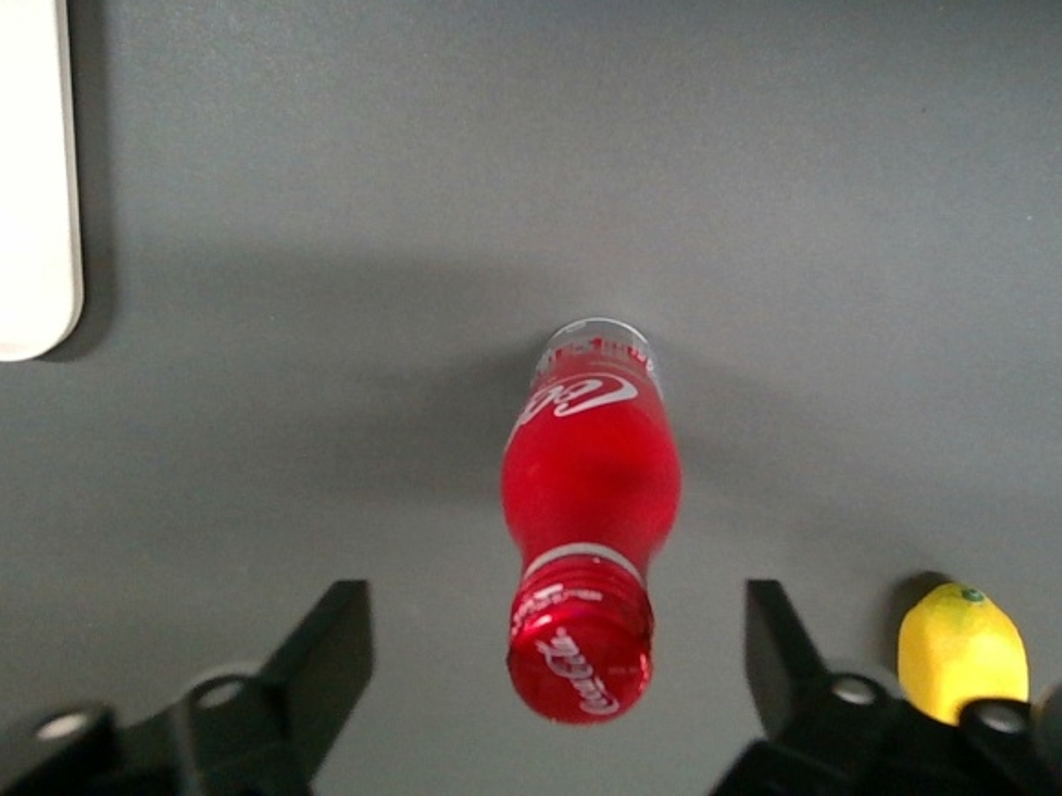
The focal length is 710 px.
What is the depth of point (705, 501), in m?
0.318
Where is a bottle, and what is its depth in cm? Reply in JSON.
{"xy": [591, 483], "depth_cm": 16.4}
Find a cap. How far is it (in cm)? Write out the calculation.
Pixel: (582, 620)
Opposite edges: (577, 723), (584, 557)
Span in pixels = √((584 - 577)² + (723 - 557)²) = 166 px
Real span ≈ 3.0 cm
Depth = focal length · real span / span in pixels = 710 · 3.0 / 166 = 12.8 cm
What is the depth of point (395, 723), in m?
0.352
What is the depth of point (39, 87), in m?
0.272
